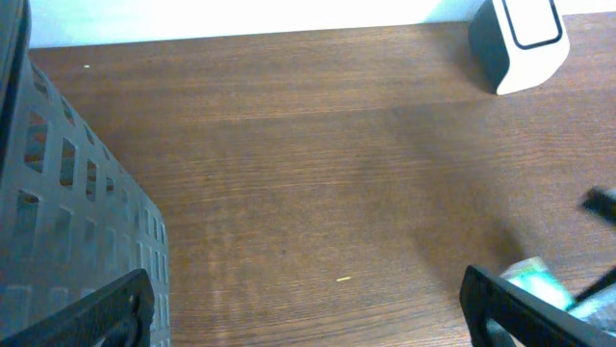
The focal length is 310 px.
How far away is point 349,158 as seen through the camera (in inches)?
15.80

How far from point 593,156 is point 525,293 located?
47.7 centimetres

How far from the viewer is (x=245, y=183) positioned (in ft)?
1.257

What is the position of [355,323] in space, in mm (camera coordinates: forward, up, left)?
(329, -157, -49)

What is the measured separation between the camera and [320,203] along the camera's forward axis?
0.377m

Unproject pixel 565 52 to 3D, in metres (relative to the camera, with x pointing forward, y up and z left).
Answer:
(0.406, 0.160, -0.337)

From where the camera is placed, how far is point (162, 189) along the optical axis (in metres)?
0.377

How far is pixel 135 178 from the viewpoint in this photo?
14.96 inches

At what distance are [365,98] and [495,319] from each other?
0.387m

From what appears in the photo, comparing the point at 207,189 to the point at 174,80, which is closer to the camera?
the point at 207,189

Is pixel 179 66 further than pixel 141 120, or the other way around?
pixel 179 66

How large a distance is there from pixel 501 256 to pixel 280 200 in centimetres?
26.7

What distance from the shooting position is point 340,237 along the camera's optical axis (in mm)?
363

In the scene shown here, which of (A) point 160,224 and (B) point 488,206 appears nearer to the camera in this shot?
(A) point 160,224

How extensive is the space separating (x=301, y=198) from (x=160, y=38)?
1.067ft

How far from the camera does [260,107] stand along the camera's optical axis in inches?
16.71

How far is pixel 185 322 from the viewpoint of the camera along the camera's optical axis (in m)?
0.323
